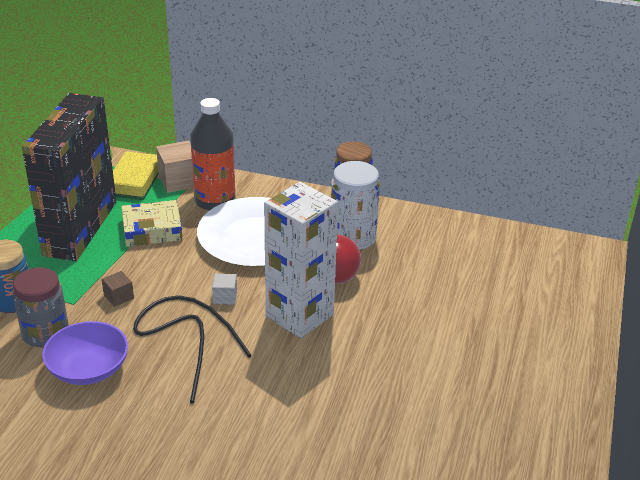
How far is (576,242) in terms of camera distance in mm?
1605

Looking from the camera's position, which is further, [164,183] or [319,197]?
[164,183]

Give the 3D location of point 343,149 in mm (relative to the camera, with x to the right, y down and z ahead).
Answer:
(38, -147, 1612)

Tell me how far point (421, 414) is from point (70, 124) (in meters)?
0.668

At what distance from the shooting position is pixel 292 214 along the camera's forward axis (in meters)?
1.300

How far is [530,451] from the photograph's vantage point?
1.250 metres

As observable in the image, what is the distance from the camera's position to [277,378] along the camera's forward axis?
134.3cm

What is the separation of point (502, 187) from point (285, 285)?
76.5cm

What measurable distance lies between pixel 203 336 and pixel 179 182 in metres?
0.380

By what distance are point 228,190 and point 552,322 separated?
56.7cm

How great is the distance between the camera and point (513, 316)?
57.33 inches

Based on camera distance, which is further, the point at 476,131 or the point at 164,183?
the point at 476,131

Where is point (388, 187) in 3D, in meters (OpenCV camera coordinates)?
(0.144, -0.110, 2.074)

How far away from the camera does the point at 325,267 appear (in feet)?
4.511

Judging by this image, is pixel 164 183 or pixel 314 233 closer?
pixel 314 233

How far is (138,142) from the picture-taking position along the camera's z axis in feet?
10.188

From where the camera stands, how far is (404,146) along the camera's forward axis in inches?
78.93

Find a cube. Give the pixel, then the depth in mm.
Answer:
[175, 166], 1666 mm

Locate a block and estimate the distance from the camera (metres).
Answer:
[117,288], 1.438 metres
